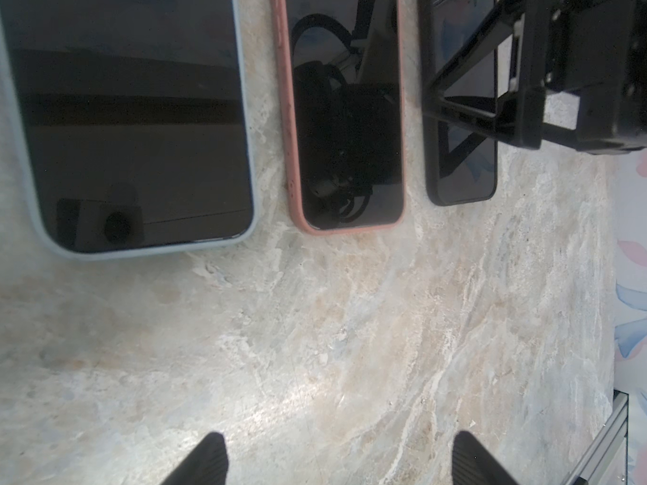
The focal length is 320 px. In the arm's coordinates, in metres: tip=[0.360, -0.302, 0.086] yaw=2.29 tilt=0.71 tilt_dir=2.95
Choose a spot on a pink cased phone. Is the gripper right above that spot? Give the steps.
Pink cased phone: at (389, 194)
Spot straight below the gripper: (250, 371)
Gap right in the picture ≈ 0.079 m
Gap up in the picture ≈ 0.085 m
Picture right, in the arm's axes = (cos(yaw), sin(yaw)) = (cos(2.29), sin(2.29)) = (-0.659, 0.752)
Picture up, in the arm's axes = (-sin(yaw), cos(yaw)) = (-0.752, -0.659)
Move = gap right * picture right + gap up * picture up = 0.079 * (-0.659, 0.752) + 0.085 * (-0.752, -0.659) = (-0.116, 0.003) m
Target = tip + move = (0.360, -0.302) + (-0.116, 0.003) = (0.244, -0.299) m
Length of the move = sqrt((-0.116)^2 + 0.003^2) = 0.116 m
Lined up (within 0.02 m)? 0.116 >= 0.02, so no
